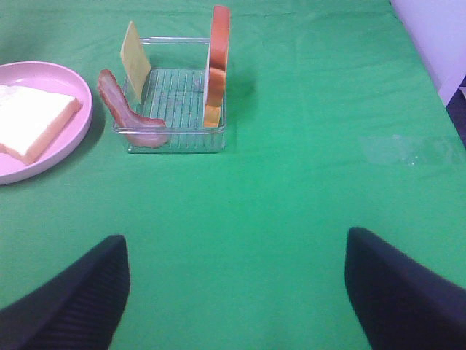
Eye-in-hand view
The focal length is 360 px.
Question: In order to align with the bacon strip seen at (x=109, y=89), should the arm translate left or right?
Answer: left

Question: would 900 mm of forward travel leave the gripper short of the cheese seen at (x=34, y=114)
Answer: no

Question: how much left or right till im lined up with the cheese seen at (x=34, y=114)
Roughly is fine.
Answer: left 242 mm

